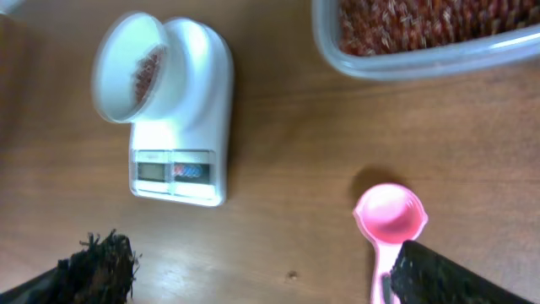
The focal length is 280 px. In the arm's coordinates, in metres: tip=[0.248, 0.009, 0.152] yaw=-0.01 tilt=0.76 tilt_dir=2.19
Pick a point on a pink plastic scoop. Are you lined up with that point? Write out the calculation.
Pink plastic scoop: at (389, 214)
Going straight down, the gripper lands at: (355, 222)
Gap right in the picture ≈ 0.024 m
Gap up in the picture ≈ 0.007 m
Picture right, in the arm's axes = (cos(yaw), sin(yaw)) = (cos(-0.01), sin(-0.01)) = (1.000, -0.010)
Picture up, in the arm's axes = (-sin(yaw), cos(yaw)) = (0.010, 1.000)
Move = gap right × picture right + gap up × picture up = 0.024 × (1.000, -0.010) + 0.007 × (0.010, 1.000) = (0.024, 0.007) m
Target = tip + move = (0.248, 0.009) + (0.024, 0.007) = (0.272, 0.016) m
Distance to move = √(0.024² + 0.007²) = 0.025 m
Lined up (within 0.02 m)? 0.025 ≥ 0.02, so no
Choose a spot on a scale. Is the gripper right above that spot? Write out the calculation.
Scale: at (179, 140)
Going straight down, the gripper lands at: (355, 222)
Gap right in the picture ≈ -0.201 m
Gap up in the picture ≈ 0.084 m
Picture right, in the arm's axes = (cos(yaw), sin(yaw)) = (cos(-0.01), sin(-0.01)) = (1.000, -0.010)
Picture up, in the arm's axes = (-sin(yaw), cos(yaw)) = (0.010, 1.000)
Move = gap right × picture right + gap up × picture up = -0.201 × (1.000, -0.010) + 0.084 × (0.010, 1.000) = (-0.200, 0.086) m
Target = tip + move = (0.248, 0.009) + (-0.200, 0.086) = (0.048, 0.095) m
Distance to move = √((-0.200)² + 0.086²) = 0.218 m
Lined up (within 0.02 m)? 0.218 ≥ 0.02, so no
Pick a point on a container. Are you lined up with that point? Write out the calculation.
Container: at (510, 46)
Going straight down, the gripper lands at: (355, 222)
Gap right in the picture ≈ 0.093 m
Gap up in the picture ≈ 0.097 m
Picture right, in the arm's axes = (cos(yaw), sin(yaw)) = (cos(-0.01), sin(-0.01)) = (1.000, -0.010)
Picture up, in the arm's axes = (-sin(yaw), cos(yaw)) = (0.010, 1.000)
Move = gap right × picture right + gap up × picture up = 0.093 × (1.000, -0.010) + 0.097 × (0.010, 1.000) = (0.094, 0.096) m
Target = tip + move = (0.248, 0.009) + (0.094, 0.096) = (0.342, 0.105) m
Distance to move = √(0.094² + 0.096²) = 0.134 m
Lined up (within 0.02 m)? 0.134 ≥ 0.02, so no
